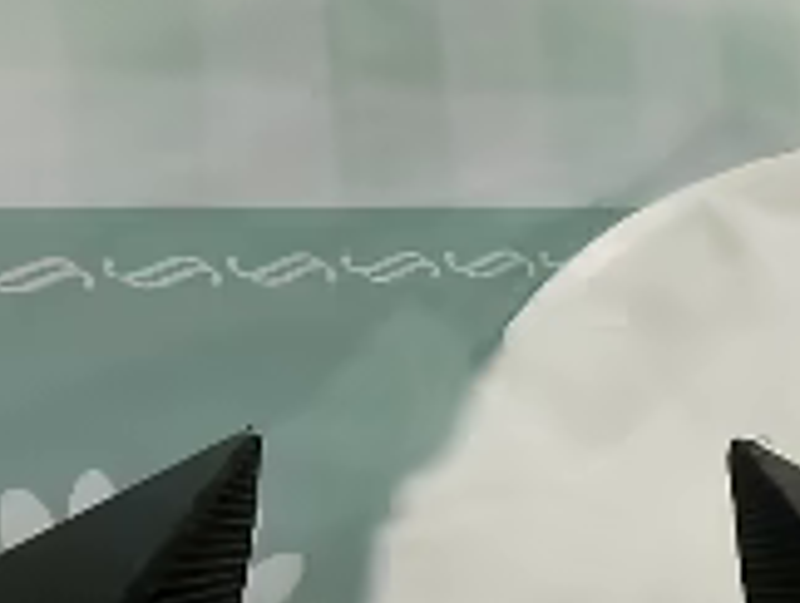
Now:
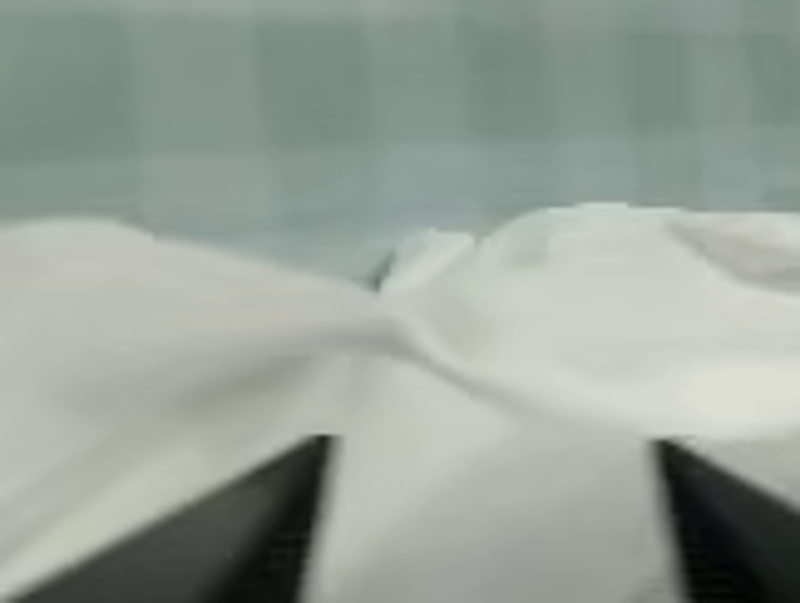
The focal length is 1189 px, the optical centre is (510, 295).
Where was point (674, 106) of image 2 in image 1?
out of view
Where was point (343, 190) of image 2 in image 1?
out of view
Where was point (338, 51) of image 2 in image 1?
out of view
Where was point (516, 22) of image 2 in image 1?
out of view
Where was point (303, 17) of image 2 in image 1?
out of view
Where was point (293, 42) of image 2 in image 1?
out of view
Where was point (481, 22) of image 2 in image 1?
out of view
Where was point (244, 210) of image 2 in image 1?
out of view
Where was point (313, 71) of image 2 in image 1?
out of view
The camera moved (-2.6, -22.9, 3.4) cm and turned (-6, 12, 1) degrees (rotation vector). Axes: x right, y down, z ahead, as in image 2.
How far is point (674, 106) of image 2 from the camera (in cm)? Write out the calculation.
In image 1: out of view, so can't triangulate
Estimated depth ≈ 45.3 cm
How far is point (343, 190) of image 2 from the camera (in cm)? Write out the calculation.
In image 1: out of view, so can't triangulate
Estimated depth ≈ 35.4 cm
